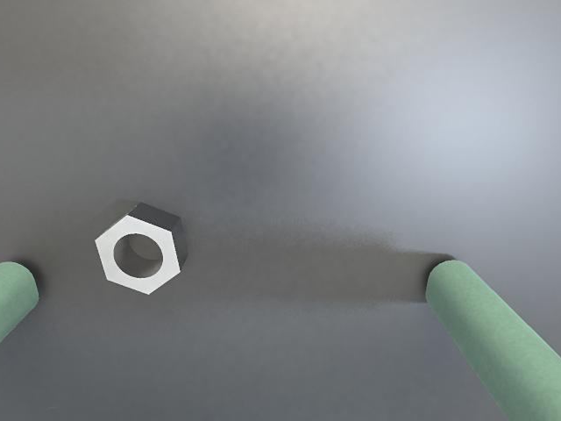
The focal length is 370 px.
Question: depth of the spot at (451, 372)
Answer: 11.7 cm.

Question: Report the depth value at the nut located at (135, 265).
Answer: 9.7 cm.

Question: How far does the camera sit from the spot at (46, 169)?
Answer: 9.2 cm.

Question: Camera distance of the spot at (211, 403)?
Answer: 12.0 cm.

Question: From the camera, how far is the spot at (166, 97)?
Answer: 8.7 cm.

Question: need distance the nut located at (135, 265) to the spot at (45, 89)
Answer: 4.9 cm.

Question: What distance separates the spot at (74, 143) from the camera?
Answer: 9.0 cm.

